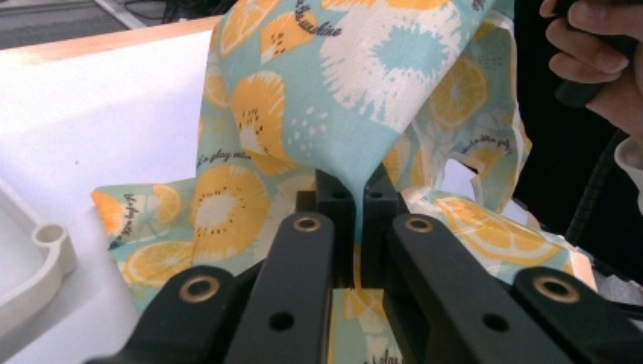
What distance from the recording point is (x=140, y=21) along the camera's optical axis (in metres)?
1.50

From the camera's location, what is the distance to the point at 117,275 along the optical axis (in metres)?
0.23

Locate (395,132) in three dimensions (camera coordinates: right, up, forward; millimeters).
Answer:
(21, 14, 94)

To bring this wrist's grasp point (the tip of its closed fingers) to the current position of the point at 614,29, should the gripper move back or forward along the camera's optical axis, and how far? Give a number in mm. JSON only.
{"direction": "forward", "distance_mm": 77}

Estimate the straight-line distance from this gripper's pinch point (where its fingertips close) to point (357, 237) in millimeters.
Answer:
27

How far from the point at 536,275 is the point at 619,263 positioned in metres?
1.81

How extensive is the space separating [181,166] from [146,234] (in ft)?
0.28

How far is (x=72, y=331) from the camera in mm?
198

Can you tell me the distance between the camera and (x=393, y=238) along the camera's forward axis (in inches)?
2.96

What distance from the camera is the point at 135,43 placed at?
425 millimetres

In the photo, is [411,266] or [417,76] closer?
[411,266]

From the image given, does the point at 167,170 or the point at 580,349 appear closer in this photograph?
the point at 580,349

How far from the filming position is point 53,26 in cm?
133.4

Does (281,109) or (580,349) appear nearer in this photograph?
(580,349)

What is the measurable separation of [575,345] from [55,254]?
23.5cm

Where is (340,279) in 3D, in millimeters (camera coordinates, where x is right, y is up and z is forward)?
(5, -27, 92)

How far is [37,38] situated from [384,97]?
1686 millimetres

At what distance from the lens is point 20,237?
0.22 metres

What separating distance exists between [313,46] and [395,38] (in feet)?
0.08

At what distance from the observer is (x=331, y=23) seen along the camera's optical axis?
10.4 cm

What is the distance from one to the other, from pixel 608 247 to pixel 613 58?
1566 millimetres

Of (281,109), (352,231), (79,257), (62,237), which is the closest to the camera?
(352,231)

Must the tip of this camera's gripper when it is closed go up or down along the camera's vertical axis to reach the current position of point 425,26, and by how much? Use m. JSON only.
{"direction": "up", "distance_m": 0.042}

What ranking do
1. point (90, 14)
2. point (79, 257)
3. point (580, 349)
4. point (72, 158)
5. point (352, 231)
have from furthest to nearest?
point (90, 14) > point (72, 158) > point (79, 257) > point (352, 231) > point (580, 349)

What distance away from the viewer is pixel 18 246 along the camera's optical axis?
0.21 metres

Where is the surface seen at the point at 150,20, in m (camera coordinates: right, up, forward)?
(-0.804, 0.762, 1.538)

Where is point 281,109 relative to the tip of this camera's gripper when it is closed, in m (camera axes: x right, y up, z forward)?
(-0.018, 0.019, 0.001)
